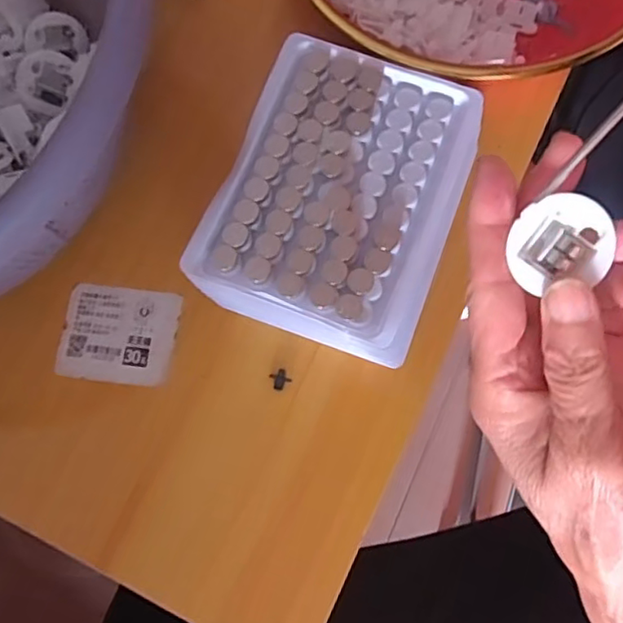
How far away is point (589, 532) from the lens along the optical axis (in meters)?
0.187

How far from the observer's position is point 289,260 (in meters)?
0.262

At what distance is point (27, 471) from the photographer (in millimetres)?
296

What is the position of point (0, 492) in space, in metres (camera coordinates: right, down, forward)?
(-0.149, 0.087, 0.294)

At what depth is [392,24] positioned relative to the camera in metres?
0.323

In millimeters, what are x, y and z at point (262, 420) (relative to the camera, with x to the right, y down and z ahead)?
(-24, 53, 297)

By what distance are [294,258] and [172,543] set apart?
0.468 ft

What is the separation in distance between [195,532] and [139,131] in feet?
0.715

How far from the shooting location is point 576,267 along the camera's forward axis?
0.636 feet

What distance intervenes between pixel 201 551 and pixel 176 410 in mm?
67

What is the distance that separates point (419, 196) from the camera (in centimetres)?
27.3

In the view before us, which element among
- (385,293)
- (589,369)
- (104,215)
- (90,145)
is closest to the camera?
(589,369)

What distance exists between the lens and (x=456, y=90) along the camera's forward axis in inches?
11.08

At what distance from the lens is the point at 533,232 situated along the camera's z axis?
19.2 centimetres

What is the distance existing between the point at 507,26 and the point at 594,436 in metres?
0.253

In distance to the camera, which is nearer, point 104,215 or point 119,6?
point 119,6

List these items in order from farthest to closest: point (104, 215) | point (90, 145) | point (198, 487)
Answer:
point (104, 215) → point (198, 487) → point (90, 145)

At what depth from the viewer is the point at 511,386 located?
0.644 ft

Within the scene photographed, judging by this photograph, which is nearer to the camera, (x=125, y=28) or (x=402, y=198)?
(x=125, y=28)

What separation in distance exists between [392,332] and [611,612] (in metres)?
0.126

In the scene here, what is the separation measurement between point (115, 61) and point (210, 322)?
0.133 m

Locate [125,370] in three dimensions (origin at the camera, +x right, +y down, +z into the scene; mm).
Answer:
(-94, 30, 310)

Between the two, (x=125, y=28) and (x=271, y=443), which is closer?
(x=125, y=28)
